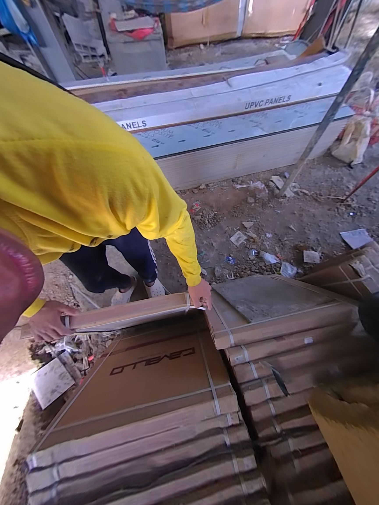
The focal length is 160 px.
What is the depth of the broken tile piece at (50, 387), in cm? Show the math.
Edge pixels: (34, 395), (66, 369)
Actual size ≈ 26.7 cm
Apparent size = √((66 - 34)² + (395 - 369)²) = 41 px
Depth = focal length · actual size / apparent size = 160 · 26.7 / 41 = 104.2 cm
